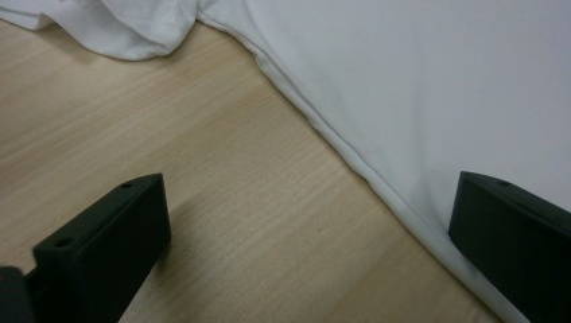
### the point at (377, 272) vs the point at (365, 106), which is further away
point at (365, 106)

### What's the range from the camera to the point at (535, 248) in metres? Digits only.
0.061

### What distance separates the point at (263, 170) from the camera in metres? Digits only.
0.113

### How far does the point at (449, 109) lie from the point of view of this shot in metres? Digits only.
0.127

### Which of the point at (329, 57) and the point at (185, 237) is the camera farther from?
point at (329, 57)

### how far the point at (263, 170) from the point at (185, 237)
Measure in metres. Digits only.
0.037

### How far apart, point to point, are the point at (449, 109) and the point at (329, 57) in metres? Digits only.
0.059

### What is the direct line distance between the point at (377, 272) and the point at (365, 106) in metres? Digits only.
0.068

